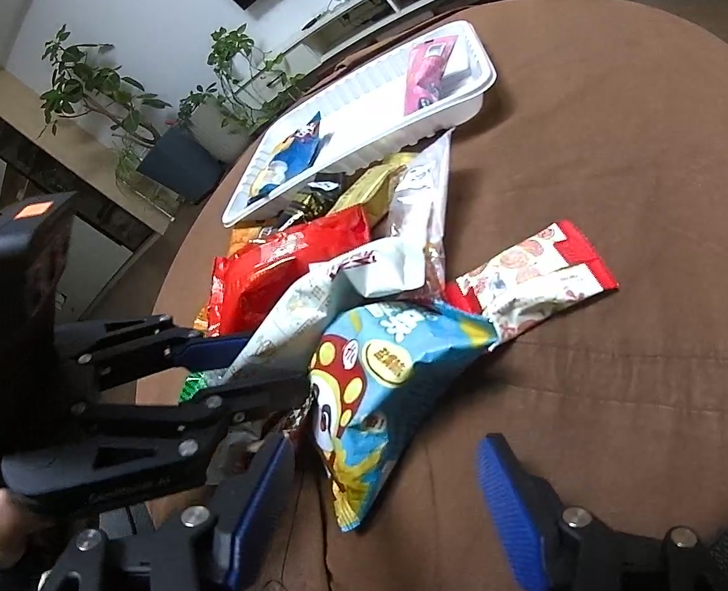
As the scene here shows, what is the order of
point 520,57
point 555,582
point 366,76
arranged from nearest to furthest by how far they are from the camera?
1. point 555,582
2. point 520,57
3. point 366,76

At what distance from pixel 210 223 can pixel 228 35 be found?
194.5 cm

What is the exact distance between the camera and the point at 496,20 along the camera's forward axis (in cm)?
33.9

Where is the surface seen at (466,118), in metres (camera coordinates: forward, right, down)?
(0.246, 0.069, -0.125)

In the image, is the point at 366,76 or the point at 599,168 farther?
the point at 366,76

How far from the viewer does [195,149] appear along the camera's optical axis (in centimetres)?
224.6

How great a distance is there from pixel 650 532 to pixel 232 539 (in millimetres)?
115

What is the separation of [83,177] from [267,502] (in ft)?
10.709

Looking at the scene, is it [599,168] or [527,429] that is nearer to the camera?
[527,429]

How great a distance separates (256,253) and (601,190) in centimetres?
18.2

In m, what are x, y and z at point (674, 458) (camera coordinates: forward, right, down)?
(0.084, 0.095, 0.047)

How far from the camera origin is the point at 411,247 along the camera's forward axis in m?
0.161

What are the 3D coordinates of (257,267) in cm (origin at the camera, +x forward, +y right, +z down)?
(20.9, -5.8, -1.6)

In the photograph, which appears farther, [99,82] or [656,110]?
[99,82]

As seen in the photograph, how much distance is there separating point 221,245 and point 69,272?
397.7 cm

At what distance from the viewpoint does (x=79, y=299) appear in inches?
138.28

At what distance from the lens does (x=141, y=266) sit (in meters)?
2.824

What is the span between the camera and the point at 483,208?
196 millimetres

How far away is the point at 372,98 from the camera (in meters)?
0.385

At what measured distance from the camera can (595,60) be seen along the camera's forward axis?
208 millimetres

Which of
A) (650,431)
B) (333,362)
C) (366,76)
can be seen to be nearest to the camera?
(650,431)

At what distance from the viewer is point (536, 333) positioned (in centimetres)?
13.9

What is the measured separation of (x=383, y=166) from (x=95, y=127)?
120.15 inches
